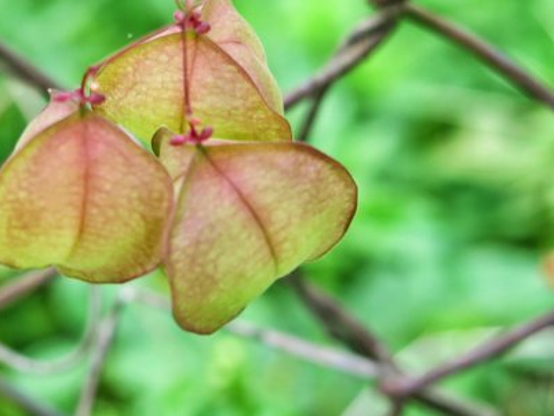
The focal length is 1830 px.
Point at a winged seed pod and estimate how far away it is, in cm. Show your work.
Pixel: (247, 221)
Edge pixels: (170, 289), (324, 154)
Size in the image = √((324 − 170)² + (289 − 154)²) = 205 px
True size ≈ 2.5 cm
Distance from the camera = focal length × true size / size in the image = 1830 × 2.5 / 205 = 22.3 cm
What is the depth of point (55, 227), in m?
0.23
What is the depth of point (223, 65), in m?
0.23
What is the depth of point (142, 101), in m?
0.24
